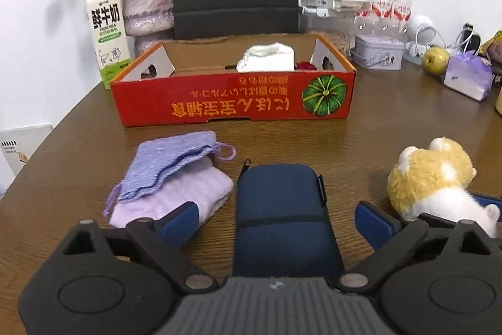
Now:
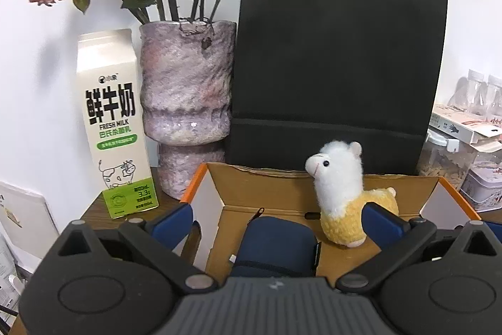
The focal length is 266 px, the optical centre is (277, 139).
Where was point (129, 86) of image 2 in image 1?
[115, 5]
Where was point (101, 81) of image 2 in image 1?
[100, 4]
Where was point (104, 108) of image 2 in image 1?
[102, 18]
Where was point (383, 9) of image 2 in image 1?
out of view
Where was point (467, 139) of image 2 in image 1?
[331, 6]
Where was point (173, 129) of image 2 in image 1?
[141, 25]
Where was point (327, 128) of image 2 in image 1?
[231, 10]
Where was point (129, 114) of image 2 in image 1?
[116, 20]
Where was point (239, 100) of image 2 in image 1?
[177, 3]
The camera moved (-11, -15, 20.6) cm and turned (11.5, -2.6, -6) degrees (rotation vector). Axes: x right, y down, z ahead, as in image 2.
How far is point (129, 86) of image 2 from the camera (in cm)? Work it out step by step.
Same point in image 1: (115, 5)
Lens distortion: too large to triangulate
Depth by eye ≈ 25.8 cm
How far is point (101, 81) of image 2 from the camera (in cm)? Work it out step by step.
Same point in image 1: (100, 4)
Lens distortion: too large to triangulate
Depth by eye ≈ 23.5 cm
